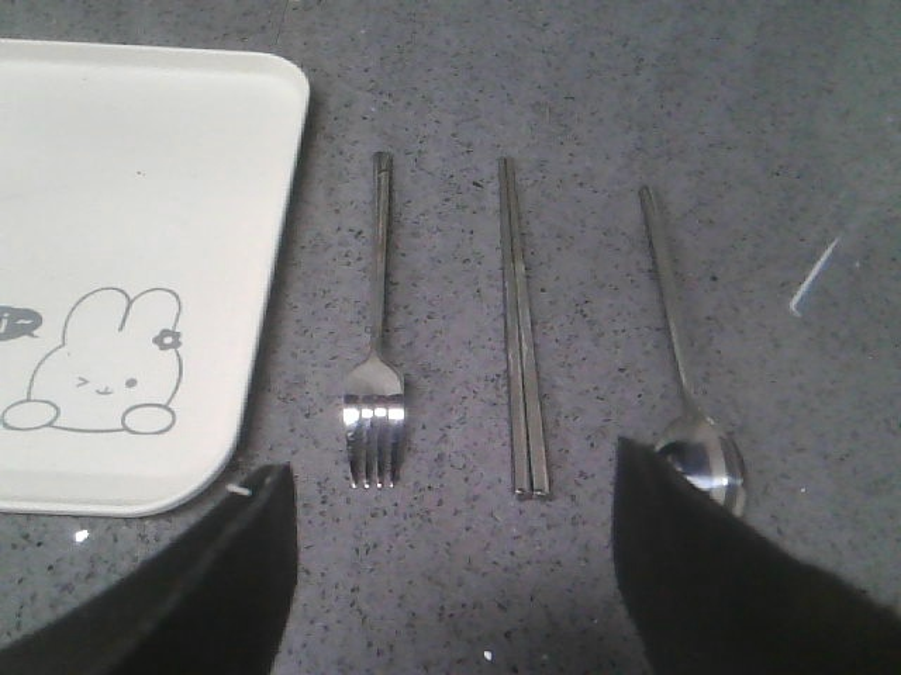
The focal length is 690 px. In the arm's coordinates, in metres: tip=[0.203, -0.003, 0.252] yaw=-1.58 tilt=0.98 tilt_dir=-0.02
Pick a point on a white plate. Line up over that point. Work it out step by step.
White plate: pixel (148, 158)
Spot straight below the gripper: (465, 667)
Error right in the picture ~ -0.155 m
Error up in the picture ~ 0.238 m
Picture right, in the arm's axes = (cos(yaw), sin(yaw)) = (cos(-1.58), sin(-1.58)) = (-0.009, -1.000)
Picture up, in the arm's axes = (-sin(yaw), cos(yaw)) = (1.000, -0.009)
Move = error right * picture right + error up * picture up = -0.155 * (-0.009, -1.000) + 0.238 * (1.000, -0.009) = (0.239, 0.153) m
Goal = tip + move = (0.203, -0.003) + (0.239, 0.153) = (0.442, 0.150) m
Distance to move = sqrt(0.239**2 + 0.153**2) = 0.284 m
Already lined up (within 0.02 m)? 0.284 >= 0.02, so no
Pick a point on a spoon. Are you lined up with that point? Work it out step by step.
Spoon: pixel (696, 446)
Spot straight below the gripper: (465, 667)
Error right in the picture ~ 0.095 m
Error up in the picture ~ 0.079 m
Picture right, in the arm's axes = (cos(yaw), sin(yaw)) = (cos(-1.58), sin(-1.58)) = (-0.009, -1.000)
Picture up, in the arm's axes = (-sin(yaw), cos(yaw)) = (1.000, -0.009)
Move = error right * picture right + error up * picture up = 0.095 * (-0.009, -1.000) + 0.079 * (1.000, -0.009) = (0.078, -0.096) m
Goal = tip + move = (0.203, -0.003) + (0.078, -0.096) = (0.281, -0.099) m
Distance to move = sqrt(0.078**2 + (-0.096)**2) = 0.124 m
Lined up (within 0.02 m)? 0.124 >= 0.02, so no
